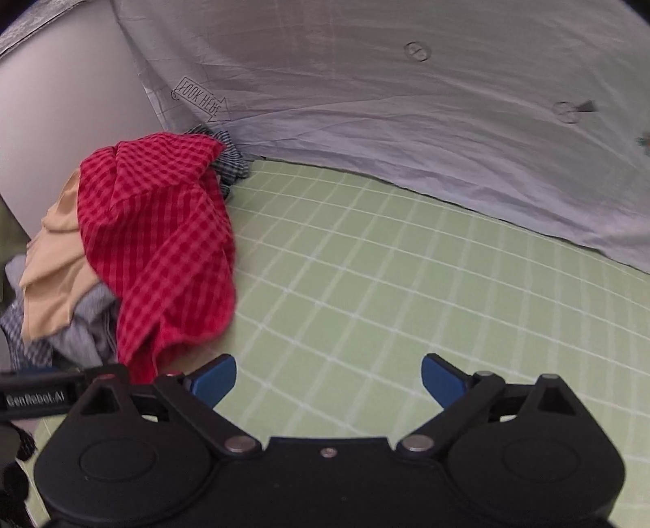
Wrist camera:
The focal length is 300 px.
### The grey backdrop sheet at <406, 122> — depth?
The camera is 30.6 cm from the grey backdrop sheet at <406, 122>.

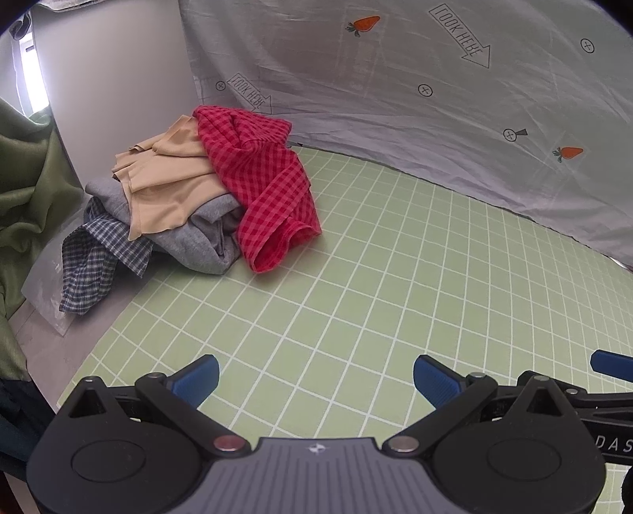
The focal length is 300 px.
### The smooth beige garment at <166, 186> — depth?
The camera is 34.8 cm from the smooth beige garment at <166, 186>.

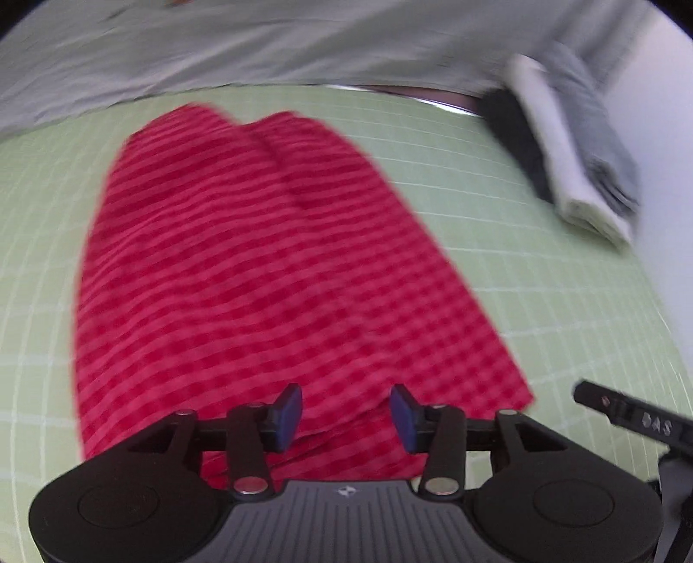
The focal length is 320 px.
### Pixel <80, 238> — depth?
The camera is 27.4 cm from pixel <80, 238>.

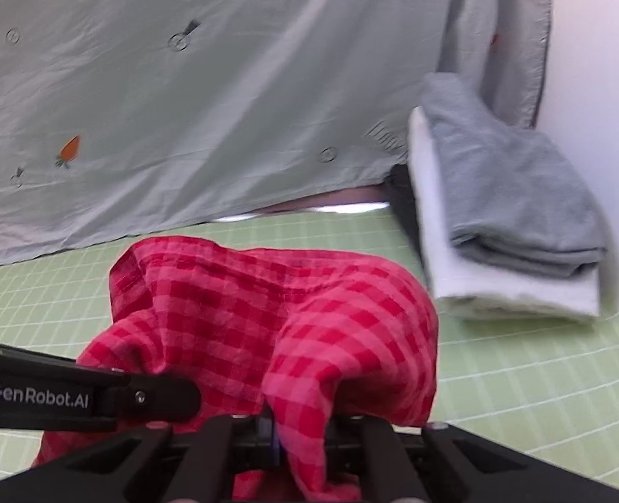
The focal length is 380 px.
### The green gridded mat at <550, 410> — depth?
The camera is 29.1 cm from the green gridded mat at <550, 410>.

